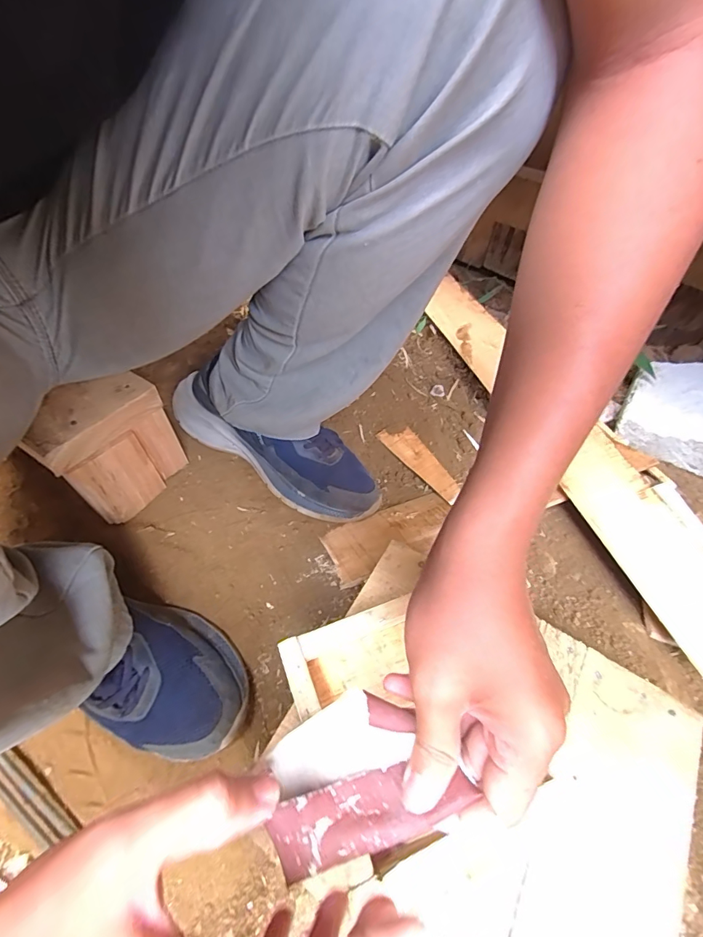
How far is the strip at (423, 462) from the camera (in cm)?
58.2
